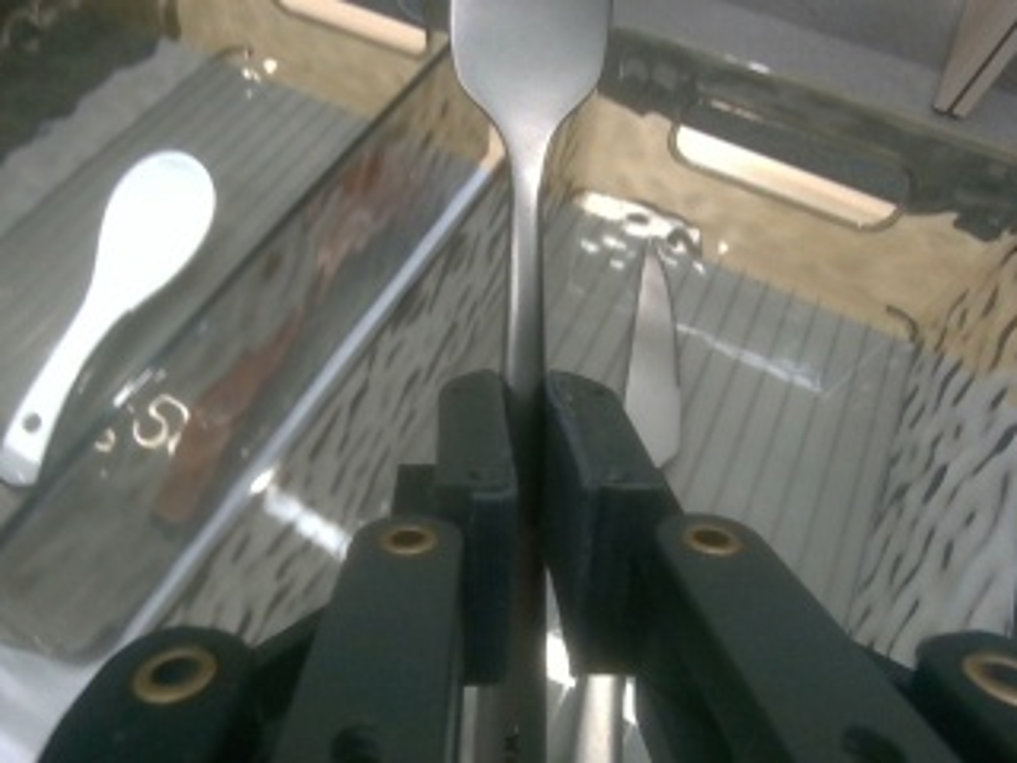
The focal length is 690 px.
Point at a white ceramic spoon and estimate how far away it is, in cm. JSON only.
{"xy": [163, 198], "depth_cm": 26.3}
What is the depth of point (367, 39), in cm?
30.0
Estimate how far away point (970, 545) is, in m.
0.168
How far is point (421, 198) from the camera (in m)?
0.262
